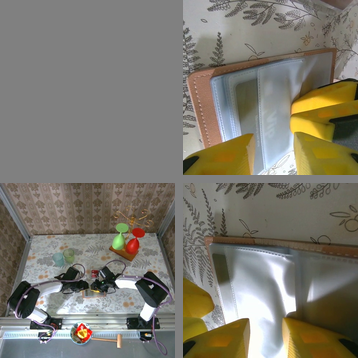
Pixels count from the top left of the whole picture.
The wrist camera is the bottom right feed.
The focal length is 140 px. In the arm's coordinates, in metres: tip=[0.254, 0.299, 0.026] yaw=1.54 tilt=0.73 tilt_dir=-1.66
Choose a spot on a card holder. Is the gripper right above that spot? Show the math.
Card holder: at (293, 243)
Spot straight below the gripper: (272, 319)
Offset right in the picture ≈ 0.009 m
Offset up in the picture ≈ 0.053 m
Picture right, in the arm's axes = (cos(yaw), sin(yaw)) = (cos(1.54), sin(1.54)) = (0.031, 1.000)
Picture up, in the arm's axes = (-sin(yaw), cos(yaw)) = (-1.000, 0.031)
Move = offset right * picture right + offset up * picture up = 0.009 * (0.031, 1.000) + 0.053 * (-1.000, 0.031) = (-0.053, 0.011) m
Target = tip + move = (0.254, 0.299) + (-0.053, 0.011) = (0.201, 0.310) m
Length of the move = sqrt((-0.053)^2 + 0.011^2) = 0.054 m
Lined up (within 0.02 m)? 0.054 >= 0.02, so no
